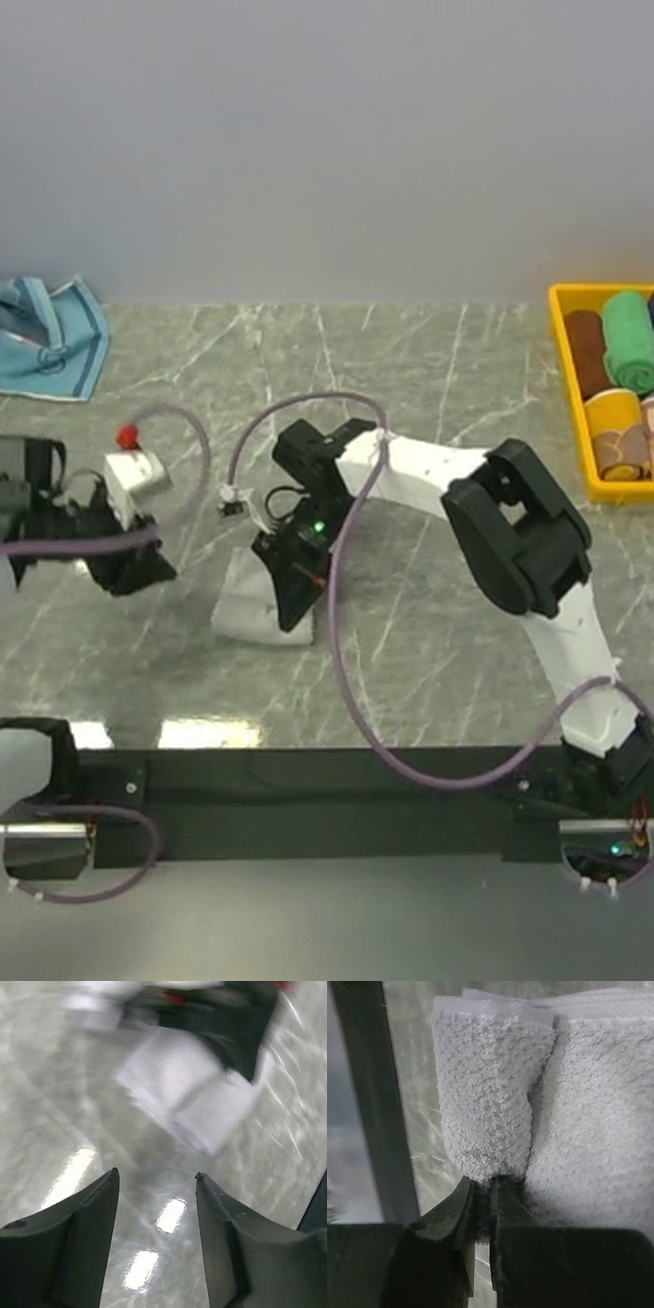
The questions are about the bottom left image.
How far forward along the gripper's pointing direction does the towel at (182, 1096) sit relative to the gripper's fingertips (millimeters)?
About 137 millimeters, forward only.
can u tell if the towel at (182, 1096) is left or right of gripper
Right, I think.
